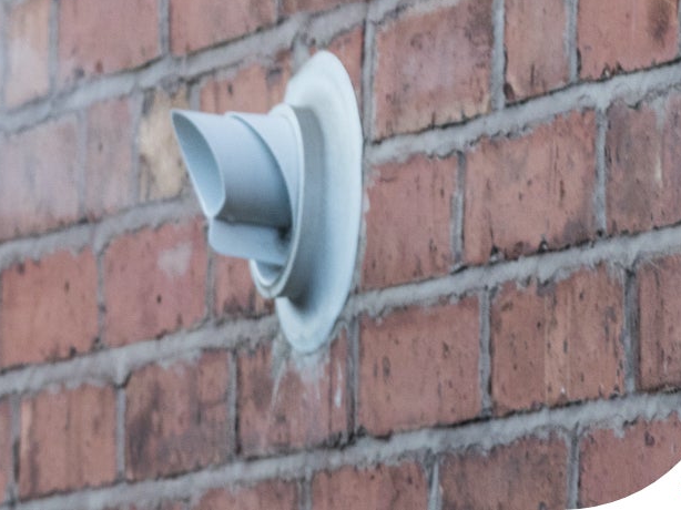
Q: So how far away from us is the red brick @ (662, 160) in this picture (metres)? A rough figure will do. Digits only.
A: 1.5
